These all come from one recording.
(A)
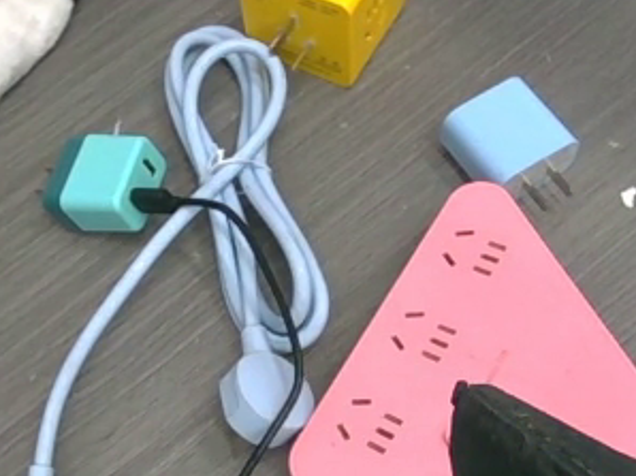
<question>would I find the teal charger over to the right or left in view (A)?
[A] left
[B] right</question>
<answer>[A]</answer>
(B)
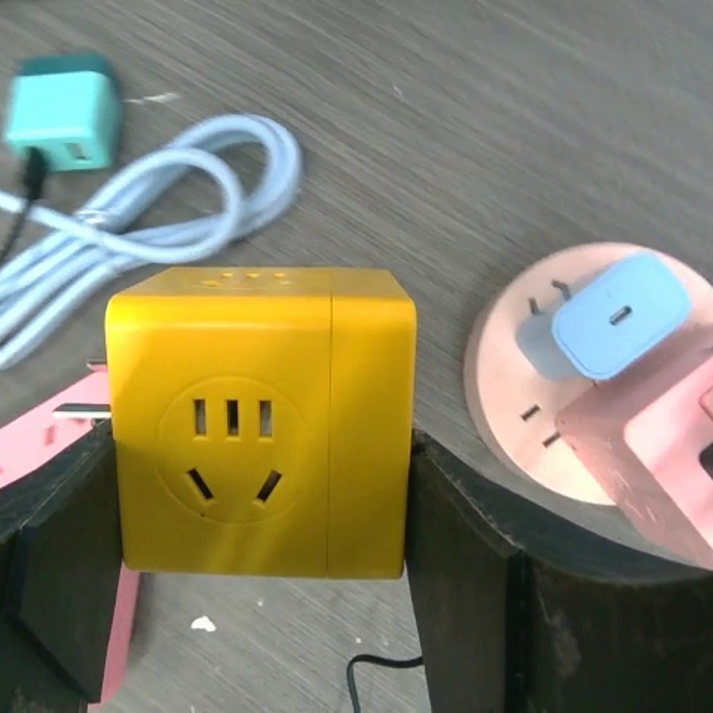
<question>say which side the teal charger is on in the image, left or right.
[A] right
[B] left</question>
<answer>[B]</answer>
